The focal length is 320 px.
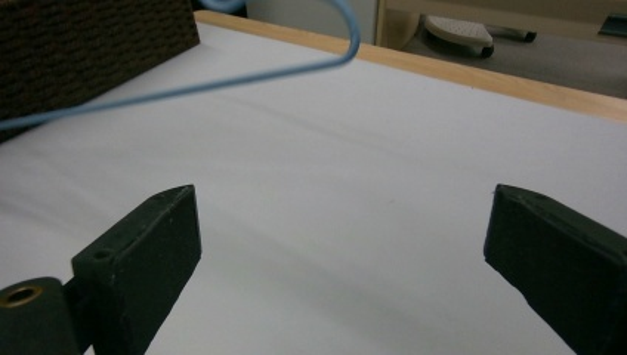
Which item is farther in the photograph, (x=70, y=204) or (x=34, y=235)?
(x=70, y=204)

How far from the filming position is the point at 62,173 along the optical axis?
0.320 m

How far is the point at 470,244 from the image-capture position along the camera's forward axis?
241mm

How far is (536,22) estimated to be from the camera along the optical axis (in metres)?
1.155

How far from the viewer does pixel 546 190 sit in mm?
274

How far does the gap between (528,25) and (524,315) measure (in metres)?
1.337

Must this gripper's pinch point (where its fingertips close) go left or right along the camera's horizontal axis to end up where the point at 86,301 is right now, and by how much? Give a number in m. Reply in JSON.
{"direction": "left", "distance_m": 0.051}

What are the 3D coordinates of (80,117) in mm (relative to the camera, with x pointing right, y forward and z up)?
(-285, 392, 73)

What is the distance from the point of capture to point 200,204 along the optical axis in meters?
0.284

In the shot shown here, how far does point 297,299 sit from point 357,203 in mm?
96

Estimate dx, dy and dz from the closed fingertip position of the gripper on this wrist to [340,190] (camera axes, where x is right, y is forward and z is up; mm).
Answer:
(16, 174, -5)

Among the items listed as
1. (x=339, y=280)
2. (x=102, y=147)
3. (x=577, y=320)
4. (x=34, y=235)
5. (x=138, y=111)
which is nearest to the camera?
(x=577, y=320)

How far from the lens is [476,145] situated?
31.9cm

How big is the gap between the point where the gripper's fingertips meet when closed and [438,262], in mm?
155

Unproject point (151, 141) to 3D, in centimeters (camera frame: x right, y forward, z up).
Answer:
(-17.7, 35.2, 3.9)

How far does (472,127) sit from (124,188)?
0.353 meters

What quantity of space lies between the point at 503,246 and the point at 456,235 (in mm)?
172

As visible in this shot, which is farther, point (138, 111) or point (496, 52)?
point (496, 52)

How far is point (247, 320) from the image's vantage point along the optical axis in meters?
0.211

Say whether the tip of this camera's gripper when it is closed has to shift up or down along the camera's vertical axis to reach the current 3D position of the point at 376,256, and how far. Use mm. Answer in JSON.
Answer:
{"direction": "down", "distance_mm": 52}

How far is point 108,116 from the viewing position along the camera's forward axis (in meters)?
0.389

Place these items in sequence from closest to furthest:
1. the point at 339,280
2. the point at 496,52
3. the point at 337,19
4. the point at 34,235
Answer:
the point at 339,280
the point at 34,235
the point at 337,19
the point at 496,52

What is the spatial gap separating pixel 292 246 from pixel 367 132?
0.512 feet

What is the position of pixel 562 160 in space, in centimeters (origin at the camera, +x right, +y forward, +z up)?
(23.3, 29.7, 1.6)

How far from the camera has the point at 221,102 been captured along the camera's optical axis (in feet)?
1.307

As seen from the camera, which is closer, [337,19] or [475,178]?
[475,178]

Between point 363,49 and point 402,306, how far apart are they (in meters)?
0.418
